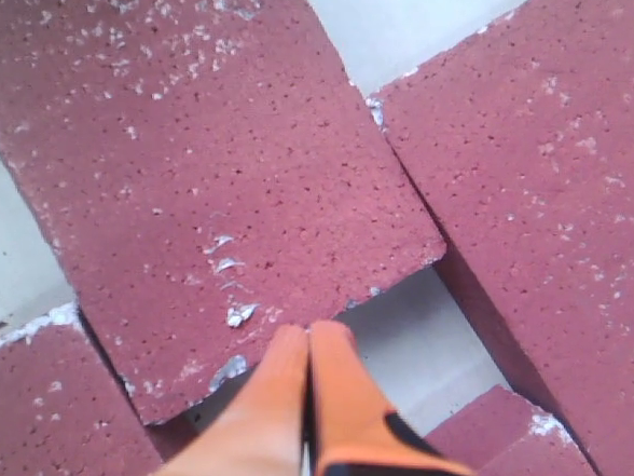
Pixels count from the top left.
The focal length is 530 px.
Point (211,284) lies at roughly 18.3 centimeters from the camera.
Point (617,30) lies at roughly 19.9 centimeters from the camera.
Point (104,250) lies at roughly 18.1 centimeters from the camera.
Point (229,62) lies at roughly 18.6 centimeters from the camera.
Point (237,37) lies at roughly 18.6 centimeters from the camera.
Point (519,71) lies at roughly 19.6 centimeters from the camera.
